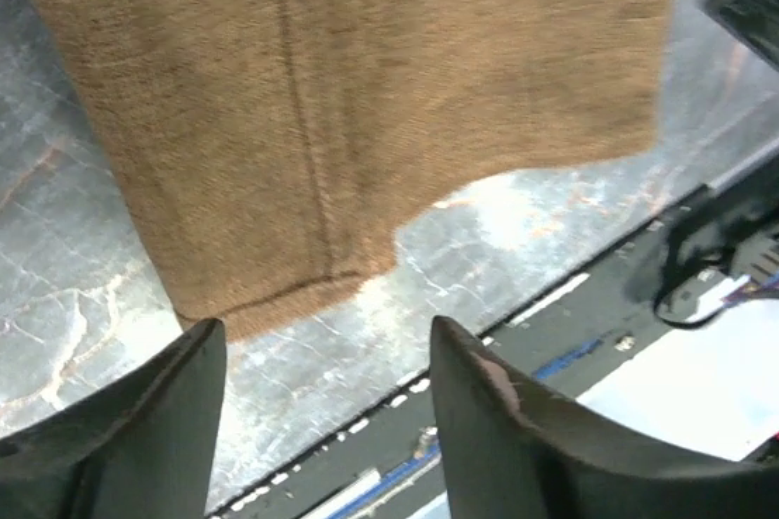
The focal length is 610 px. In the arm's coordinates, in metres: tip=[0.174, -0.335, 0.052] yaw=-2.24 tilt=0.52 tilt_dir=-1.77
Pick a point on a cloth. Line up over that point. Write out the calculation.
Cloth: at (329, 62)
Going straight down, the gripper lands at: (273, 258)
Error right in the picture ≈ 0.018 m
Error up in the picture ≈ 0.053 m
Picture right, in the arm's axes = (cos(yaw), sin(yaw)) = (cos(-2.24), sin(-2.24)) = (-0.620, -0.784)
Picture up, in the arm's axes = (-sin(yaw), cos(yaw)) = (0.784, -0.620)
Move = error right × picture right + error up × picture up = 0.018 × (-0.620, -0.784) + 0.053 × (0.784, -0.620) = (0.030, -0.047) m
Goal = tip + move = (0.174, -0.335) + (0.030, -0.047) = (0.204, -0.382) m
Distance to move = √(0.030² + (-0.047)²) = 0.056 m
Lined up to begin with (within 0.02 m)? 0.056 ≥ 0.02, so no
